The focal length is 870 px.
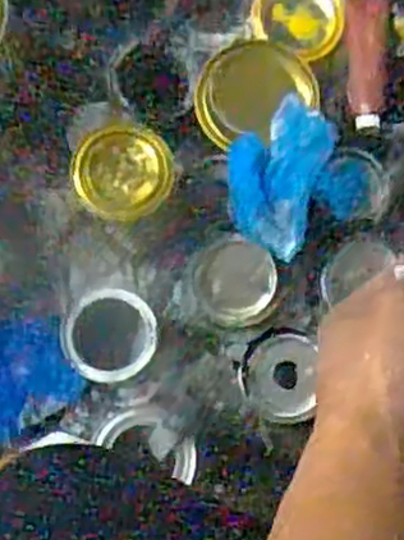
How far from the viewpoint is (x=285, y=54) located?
2.325ft

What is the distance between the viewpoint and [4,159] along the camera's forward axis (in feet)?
2.35

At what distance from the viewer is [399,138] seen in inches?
27.82

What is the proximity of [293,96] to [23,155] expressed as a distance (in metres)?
0.22

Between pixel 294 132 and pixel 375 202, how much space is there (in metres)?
0.09

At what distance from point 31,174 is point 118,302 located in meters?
0.13

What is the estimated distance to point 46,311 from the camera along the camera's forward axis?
0.74m

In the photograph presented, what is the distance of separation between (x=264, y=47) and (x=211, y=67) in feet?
0.15

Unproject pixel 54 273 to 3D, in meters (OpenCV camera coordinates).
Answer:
(-0.124, 0.004, 0.744)

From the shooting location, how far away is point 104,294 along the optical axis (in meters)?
0.69

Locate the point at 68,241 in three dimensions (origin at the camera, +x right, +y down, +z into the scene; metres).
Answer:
(-0.113, -0.023, 0.748)

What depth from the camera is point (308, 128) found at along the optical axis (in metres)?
0.70

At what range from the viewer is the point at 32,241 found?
0.73m

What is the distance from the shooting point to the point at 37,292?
2.429 feet

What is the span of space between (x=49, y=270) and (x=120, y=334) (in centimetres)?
9.7

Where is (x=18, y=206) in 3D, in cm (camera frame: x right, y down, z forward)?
(-14.9, -5.0, 72.6)

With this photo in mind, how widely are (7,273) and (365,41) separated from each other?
0.35 m

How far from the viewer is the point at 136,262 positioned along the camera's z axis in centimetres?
74.9
